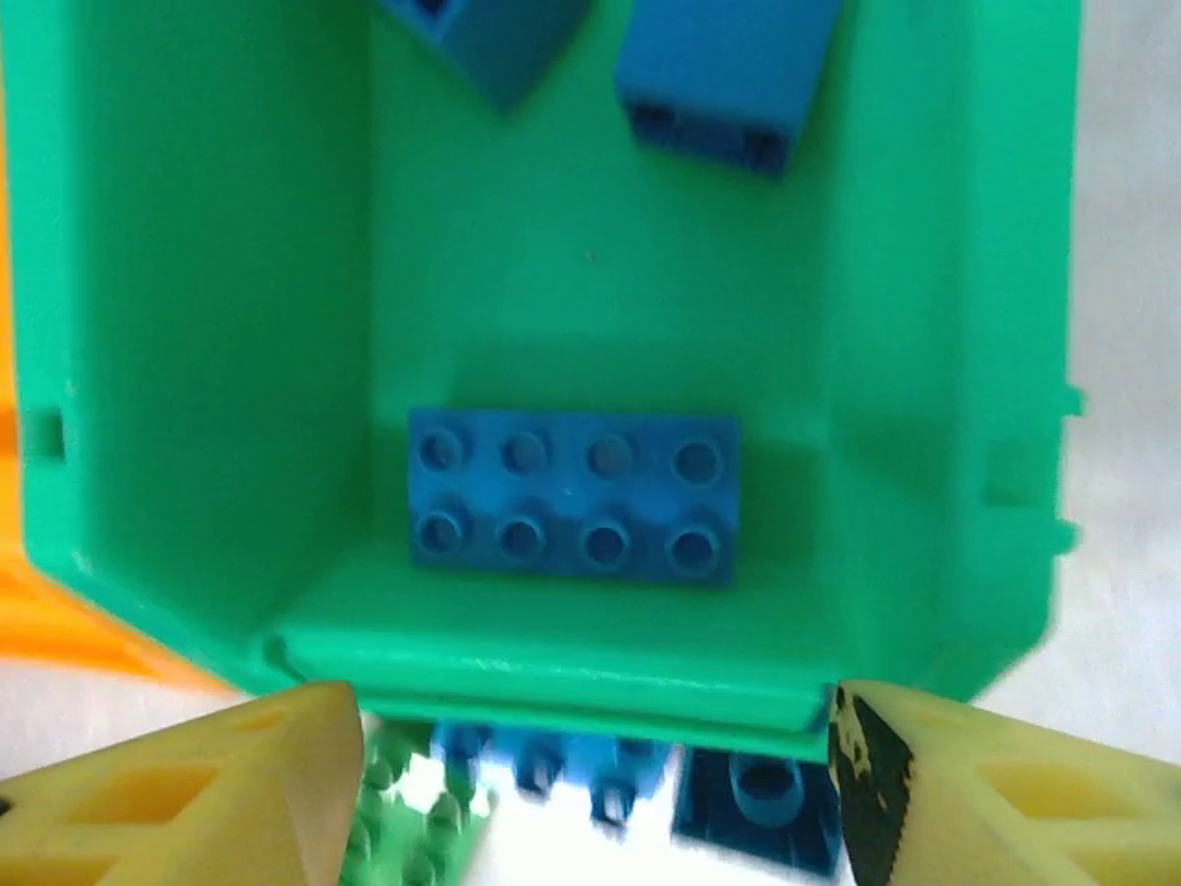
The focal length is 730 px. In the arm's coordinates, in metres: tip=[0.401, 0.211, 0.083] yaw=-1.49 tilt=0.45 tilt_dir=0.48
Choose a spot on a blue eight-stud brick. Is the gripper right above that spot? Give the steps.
Blue eight-stud brick: pixel (574, 495)
Going straight down, the gripper lands at: (618, 660)
Gap right in the picture: about -0.011 m
Gap up in the picture: about 0.023 m
Picture right, in the arm's axes = (cos(yaw), sin(yaw)) = (cos(-1.49), sin(-1.49)) = (0.081, -0.997)
Picture up, in the arm's axes = (-sin(yaw), cos(yaw)) = (0.997, 0.081)
Move = gap right * picture right + gap up * picture up = -0.011 * (0.081, -0.997) + 0.023 * (0.997, 0.081) = (0.022, 0.013) m
Goal = tip + move = (0.401, 0.211) + (0.022, 0.013) = (0.423, 0.224) m
Distance to move = sqrt(0.022^2 + 0.013^2) = 0.026 m
Lined up (within 0.02 m)? 0.026 >= 0.02, so no
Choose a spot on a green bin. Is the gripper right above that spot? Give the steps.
Green bin: pixel (224, 277)
Going straight down, the gripper lands at: (618, 660)
Gap right in the picture: about -0.061 m
Gap up in the picture: about 0.061 m
Picture right, in the arm's axes = (cos(yaw), sin(yaw)) = (cos(-1.49), sin(-1.49)) = (0.081, -0.997)
Picture up, in the arm's axes = (-sin(yaw), cos(yaw)) = (0.997, 0.081)
Move = gap right * picture right + gap up * picture up = -0.061 * (0.081, -0.997) + 0.061 * (0.997, 0.081) = (0.056, 0.066) m
Goal = tip + move = (0.401, 0.211) + (0.056, 0.066) = (0.457, 0.277) m
Distance to move = sqrt(0.056^2 + 0.066^2) = 0.087 m
Lined up (within 0.02 m)? 0.087 >= 0.02, so no
